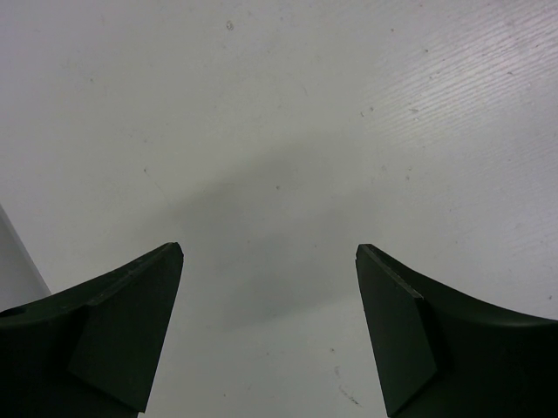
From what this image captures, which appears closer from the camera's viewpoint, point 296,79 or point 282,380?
point 296,79

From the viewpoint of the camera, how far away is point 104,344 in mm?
86

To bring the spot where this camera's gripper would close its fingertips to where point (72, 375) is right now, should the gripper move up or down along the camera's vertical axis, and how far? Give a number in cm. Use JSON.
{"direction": "down", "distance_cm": 1.9}

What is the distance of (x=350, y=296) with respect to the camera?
28.7 cm

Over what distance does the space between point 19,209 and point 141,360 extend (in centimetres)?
33.7

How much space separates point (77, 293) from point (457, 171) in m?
0.246

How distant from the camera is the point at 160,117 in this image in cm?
29.2

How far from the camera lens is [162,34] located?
275 mm

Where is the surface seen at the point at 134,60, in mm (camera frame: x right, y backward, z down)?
(-124, -285, -130)

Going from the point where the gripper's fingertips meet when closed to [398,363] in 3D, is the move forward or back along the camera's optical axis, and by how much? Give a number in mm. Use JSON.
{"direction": "back", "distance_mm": 52}

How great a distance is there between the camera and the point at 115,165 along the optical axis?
1.025 feet

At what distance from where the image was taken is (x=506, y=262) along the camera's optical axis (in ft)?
0.827

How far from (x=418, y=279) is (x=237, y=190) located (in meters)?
0.209

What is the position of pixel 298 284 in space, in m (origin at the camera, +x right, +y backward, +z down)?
(0.015, -0.296, 0.061)

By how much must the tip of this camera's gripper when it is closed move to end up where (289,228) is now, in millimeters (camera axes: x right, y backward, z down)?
(12, -137, -4)

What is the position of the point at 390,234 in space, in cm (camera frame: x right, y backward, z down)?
(8.6, -26.8, 1.7)

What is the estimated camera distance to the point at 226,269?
1.014 feet

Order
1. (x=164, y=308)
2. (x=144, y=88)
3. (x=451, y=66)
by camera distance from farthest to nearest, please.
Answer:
(x=144, y=88) → (x=451, y=66) → (x=164, y=308)

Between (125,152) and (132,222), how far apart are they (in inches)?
2.57

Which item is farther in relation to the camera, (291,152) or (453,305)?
(291,152)

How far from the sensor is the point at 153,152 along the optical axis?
300mm

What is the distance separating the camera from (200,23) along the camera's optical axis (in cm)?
26.6

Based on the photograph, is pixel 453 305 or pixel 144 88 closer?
pixel 453 305

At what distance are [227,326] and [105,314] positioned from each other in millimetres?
250

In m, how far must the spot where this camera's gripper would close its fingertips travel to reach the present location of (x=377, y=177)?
0.144

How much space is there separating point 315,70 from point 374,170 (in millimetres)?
87

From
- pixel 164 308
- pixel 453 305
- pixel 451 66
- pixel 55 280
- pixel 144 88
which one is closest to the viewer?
pixel 453 305
